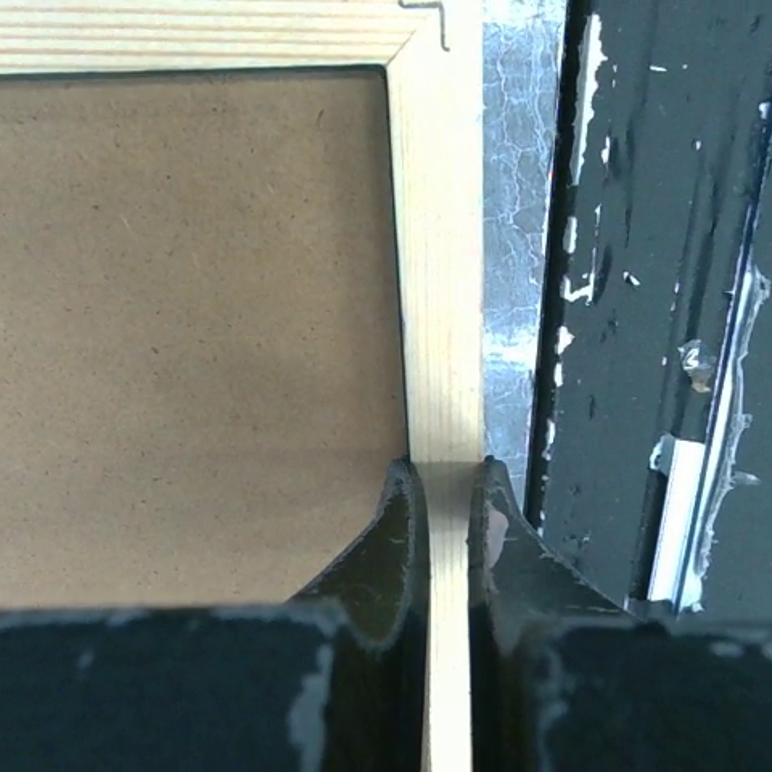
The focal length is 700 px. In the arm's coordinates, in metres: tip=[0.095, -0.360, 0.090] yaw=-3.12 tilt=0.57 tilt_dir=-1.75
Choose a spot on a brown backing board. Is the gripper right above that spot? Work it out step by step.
Brown backing board: pixel (89, 409)
Where the gripper would land: (424, 367)
Gap right in the image ≈ -0.076 m
Gap up in the image ≈ 0.016 m, after correcting for the viewing angle (in raw pixels, the point is below the landing spot)
Image right, in the arm's axes = (cos(yaw), sin(yaw)) = (cos(-3.12), sin(-3.12)) = (-1.000, -0.022)
Image up, in the arm's axes = (-sin(yaw), cos(yaw)) = (0.022, -1.000)
Move = gap right * image right + gap up * image up = -0.076 * (-1.000, -0.022) + 0.016 * (0.022, -1.000) = (0.076, -0.014) m
Target = tip + move = (0.095, -0.360) + (0.076, -0.014) = (0.171, -0.374) m
Distance to move = sqrt(0.076^2 + (-0.014)^2) = 0.077 m
Lined up (within 0.02 m)? 0.077 >= 0.02, so no
